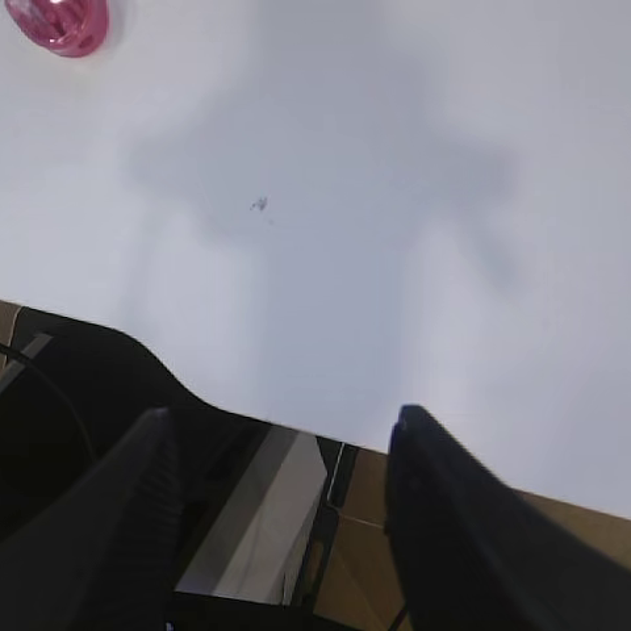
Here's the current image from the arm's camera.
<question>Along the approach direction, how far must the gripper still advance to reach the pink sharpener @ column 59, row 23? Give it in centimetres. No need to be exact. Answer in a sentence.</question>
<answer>In the gripper's forward direction, the gap from the tips to the pink sharpener @ column 59, row 23 measures 20 centimetres.</answer>
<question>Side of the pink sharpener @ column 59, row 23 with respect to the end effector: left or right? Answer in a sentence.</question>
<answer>To grasp the pink sharpener @ column 59, row 23, the jaws have to slide left.</answer>
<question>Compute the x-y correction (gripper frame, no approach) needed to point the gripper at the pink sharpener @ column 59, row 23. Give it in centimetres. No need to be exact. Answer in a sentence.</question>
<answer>To line the gripper up with the pink sharpener @ column 59, row 23 in its own frame, it should move 9 centimetres left and 6 centimetres up.</answer>
